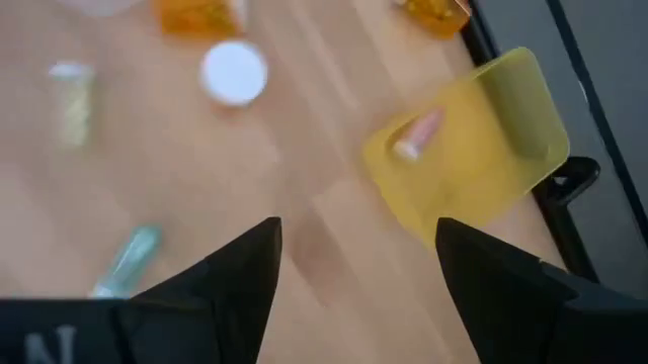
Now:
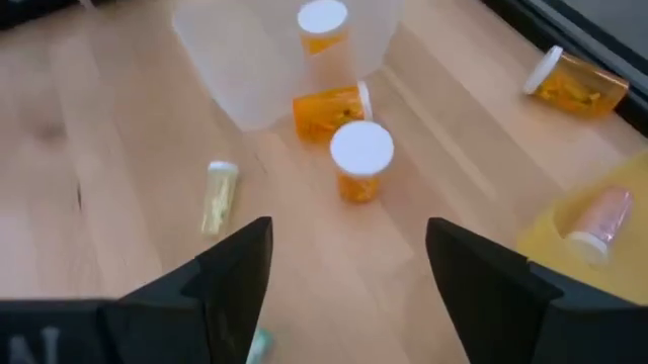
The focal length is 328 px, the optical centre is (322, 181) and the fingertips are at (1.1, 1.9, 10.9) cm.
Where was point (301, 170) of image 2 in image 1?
[170, 70]
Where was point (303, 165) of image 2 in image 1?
[169, 63]
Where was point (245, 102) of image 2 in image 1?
out of view
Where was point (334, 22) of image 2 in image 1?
out of view
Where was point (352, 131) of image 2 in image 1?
[226, 54]
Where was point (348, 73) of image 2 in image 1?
out of view
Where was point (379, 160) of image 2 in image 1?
[252, 88]
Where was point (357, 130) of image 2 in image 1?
[231, 54]
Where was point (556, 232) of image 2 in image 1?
[389, 142]
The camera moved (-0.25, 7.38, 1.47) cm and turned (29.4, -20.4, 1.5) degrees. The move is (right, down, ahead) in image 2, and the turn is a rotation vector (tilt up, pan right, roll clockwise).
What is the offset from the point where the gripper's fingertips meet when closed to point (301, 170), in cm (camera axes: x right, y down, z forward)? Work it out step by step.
In image 1: (170, 70)
Lens distortion: small
Corrected for the turn = (170, 70) rotated by (-29.4, 20.4, -1.5) degrees = (301, 249)
Disparity in y = 249 - 170 = 79 px
Pixels from centre = 249 - 181 = 68 px
Depth = (focal length * move down - pixels from centre * move ahead) / disparity = (328 * 7.38 - 68 * 1.47) / 79 = (2420.64 - 99.96) / 79 = 2320.68 / 79 = 29.4 cm
Right of the camera = (x - centre x) * depth / focal length = (301 - 322) * 29.4 / 328 = -1.9 cm
Down from the camera = (y - centre y) * depth / focal length = (170 - 181) * 29.4 / 328 = -1.0 cm
From the fingertips = (right, down, depth) - fingertips = (-1.9, -1.0, 29.4) - (1.1, 1.9, 10.9) = (-3.0, -2.9, 18.5) cm
Would the fingertips close on that exact spot? no
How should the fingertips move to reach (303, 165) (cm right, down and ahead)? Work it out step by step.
In image 1: (169, 63)
Lens distortion: small
Corrected for the turn = (169, 63) rotated by (-29.4, 20.4, -1.5) degrees = (300, 243)
Disparity in y = 243 - 165 = 78 px
Pixels from centre = 243 - 181 = 62 px
Depth = (focal length * move down - pixels from centre * move ahead) / disparity = (328 * 7.38 - 62 * 1.47) / 78 = (2420.64 - 91.14) / 78 = 2329.5 / 78 = 29.9 cm
Right of the camera = (x - centre x) * depth / focal length = (303 - 322) * 29.9 / 328 = -1.7 cm
Down from the camera = (y - centre y) * depth / focal length = (165 - 181) * 29.9 / 328 = -1.5 cm
From the fingertips = (right, down, depth) - fingertips = (-1.7, -1.5, 29.9) - (1.1, 1.9, 10.9) = (-2.8, -3.4, 19.0) cm
Would the fingertips close on that exact spot? no
